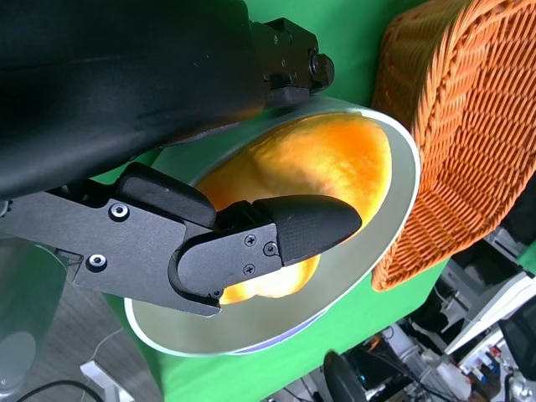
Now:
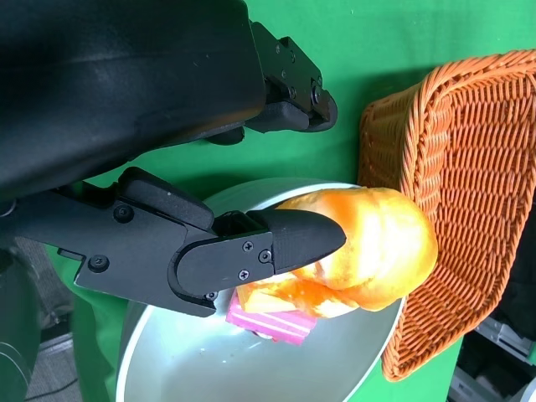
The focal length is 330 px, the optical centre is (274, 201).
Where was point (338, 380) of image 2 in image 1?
[330, 290]
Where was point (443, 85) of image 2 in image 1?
[483, 16]
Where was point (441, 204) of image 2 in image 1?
[461, 128]
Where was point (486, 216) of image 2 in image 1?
[505, 145]
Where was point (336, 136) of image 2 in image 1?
[352, 58]
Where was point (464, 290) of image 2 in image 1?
[465, 212]
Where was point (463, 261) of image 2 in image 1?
[471, 186]
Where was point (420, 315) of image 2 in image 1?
[417, 234]
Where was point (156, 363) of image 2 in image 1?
hidden
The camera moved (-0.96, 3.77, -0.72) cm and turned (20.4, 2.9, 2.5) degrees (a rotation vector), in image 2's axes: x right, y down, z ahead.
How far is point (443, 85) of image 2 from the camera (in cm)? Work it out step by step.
Match in image 1: (483, 16)
Lens distortion: small
Without the rotation = (483, 16) rotated by (-20.4, -2.9, -2.5) degrees = (433, 145)
Parallax in y = 145 - 85 = 60 px
Pixels from centre = 145 - 201 = -56 px
Depth = (focal length * move down - pixels from centre * move ahead) / parallax = (330 * 3.77 - (-56) * (-0.72)) / 60 = (1244.1 - 40.32) / 60 = 1203.78 / 60 = 20.1 cm
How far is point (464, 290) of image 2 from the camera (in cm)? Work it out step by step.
Match in image 1: (465, 212)
Lens distortion: small
Without the rotation = (465, 212) rotated by (-20.4, -2.9, -2.5) degrees = (459, 325)
Parallax in y = 325 - 290 = 35 px
Pixels from centre = 325 - 201 = 124 px
Depth = (focal length * move down - pixels from centre * move ahead) / parallax = (330 * 3.77 - 124 * (-0.72)) / 35 = (1244.1 - (-89.28)) / 35 = 1333.38 / 35 = 38.1 cm
